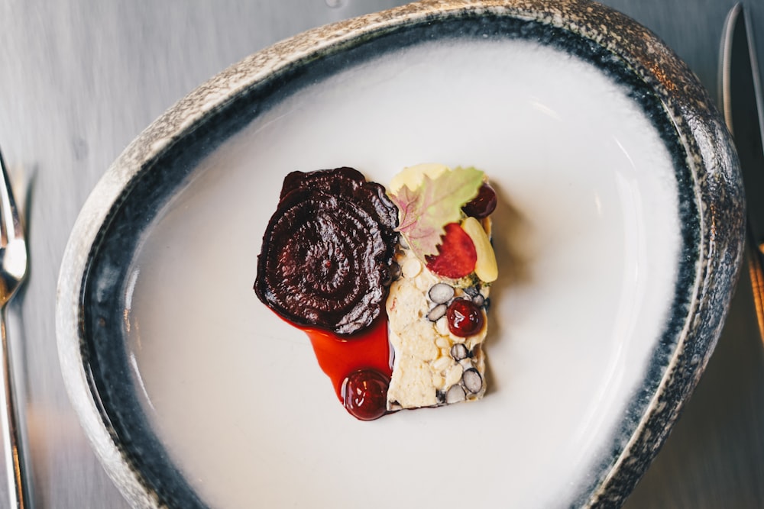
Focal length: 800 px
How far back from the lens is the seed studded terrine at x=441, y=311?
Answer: 32.0 cm.
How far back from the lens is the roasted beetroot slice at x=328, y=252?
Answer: 32.7 cm.
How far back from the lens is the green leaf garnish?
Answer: 30.5 cm.
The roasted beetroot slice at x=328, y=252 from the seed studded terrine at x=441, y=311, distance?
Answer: 5.2 cm.
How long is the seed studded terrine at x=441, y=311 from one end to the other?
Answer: 9.5 cm.
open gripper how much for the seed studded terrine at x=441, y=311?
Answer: 4.0 cm.
